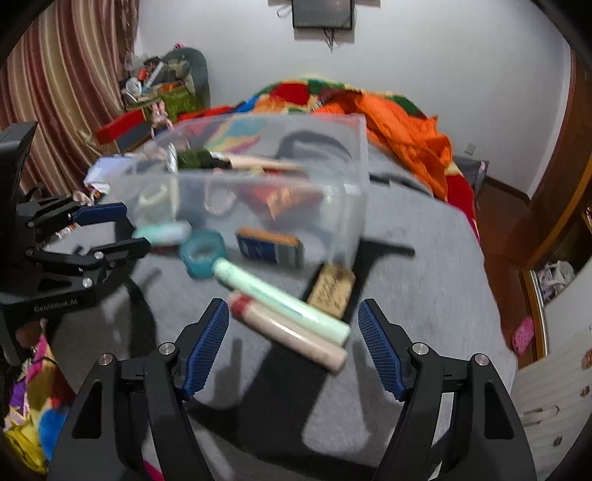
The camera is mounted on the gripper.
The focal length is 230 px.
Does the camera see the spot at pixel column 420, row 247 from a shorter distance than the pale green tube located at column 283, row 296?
no
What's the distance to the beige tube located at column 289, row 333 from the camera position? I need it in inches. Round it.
5 in
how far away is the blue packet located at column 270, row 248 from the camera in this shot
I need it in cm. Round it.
17 cm
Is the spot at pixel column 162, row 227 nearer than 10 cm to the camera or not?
no
